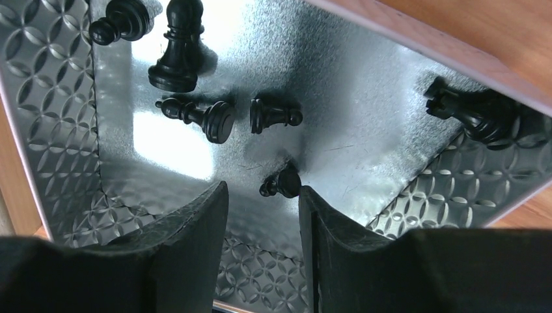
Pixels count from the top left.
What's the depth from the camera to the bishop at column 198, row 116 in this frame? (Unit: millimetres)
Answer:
About 129 millimetres
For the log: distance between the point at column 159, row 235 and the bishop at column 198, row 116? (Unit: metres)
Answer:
About 0.064 metres
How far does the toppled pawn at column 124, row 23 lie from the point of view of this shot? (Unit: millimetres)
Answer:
About 106 millimetres
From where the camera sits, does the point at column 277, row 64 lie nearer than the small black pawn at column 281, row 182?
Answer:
Yes
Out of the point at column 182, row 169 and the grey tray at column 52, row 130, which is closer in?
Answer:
The grey tray at column 52, row 130
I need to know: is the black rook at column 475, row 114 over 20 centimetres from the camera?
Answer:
No
